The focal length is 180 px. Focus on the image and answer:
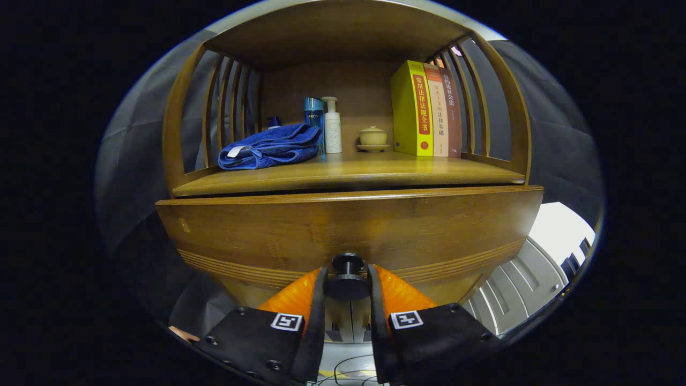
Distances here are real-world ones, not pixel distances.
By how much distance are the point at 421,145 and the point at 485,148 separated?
5.83 inches

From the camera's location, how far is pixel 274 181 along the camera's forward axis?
17.8 cm

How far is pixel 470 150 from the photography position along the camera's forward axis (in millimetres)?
316

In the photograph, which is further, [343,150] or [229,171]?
[343,150]

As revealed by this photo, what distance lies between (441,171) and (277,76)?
24.18 inches

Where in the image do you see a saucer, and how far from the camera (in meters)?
(373, 148), 0.436 meters

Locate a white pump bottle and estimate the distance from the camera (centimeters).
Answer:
(333, 126), 44.5 centimeters

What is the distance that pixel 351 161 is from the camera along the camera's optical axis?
27.4 centimetres

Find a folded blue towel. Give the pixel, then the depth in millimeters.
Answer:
(270, 148), 252 millimeters

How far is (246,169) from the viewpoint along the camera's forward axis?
273mm

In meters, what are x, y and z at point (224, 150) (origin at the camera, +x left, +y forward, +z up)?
(0.237, 0.266, 0.109)

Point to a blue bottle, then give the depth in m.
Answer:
[314, 114], 0.412 m

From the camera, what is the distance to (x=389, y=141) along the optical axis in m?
0.503

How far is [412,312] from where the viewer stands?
68 millimetres

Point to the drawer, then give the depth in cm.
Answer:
(343, 227), 15.1 cm

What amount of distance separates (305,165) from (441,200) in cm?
19.3

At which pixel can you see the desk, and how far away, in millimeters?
[348,175], 177 millimeters

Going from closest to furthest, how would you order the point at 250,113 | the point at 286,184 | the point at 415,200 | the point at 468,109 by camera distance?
the point at 415,200 → the point at 286,184 → the point at 468,109 → the point at 250,113

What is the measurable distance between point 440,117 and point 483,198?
285 millimetres

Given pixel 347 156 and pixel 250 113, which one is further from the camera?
pixel 250 113

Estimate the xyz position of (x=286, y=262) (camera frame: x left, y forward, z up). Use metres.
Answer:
(0.064, 0.165, -0.075)

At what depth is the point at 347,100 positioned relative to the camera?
459 mm

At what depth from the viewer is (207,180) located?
21.4 cm
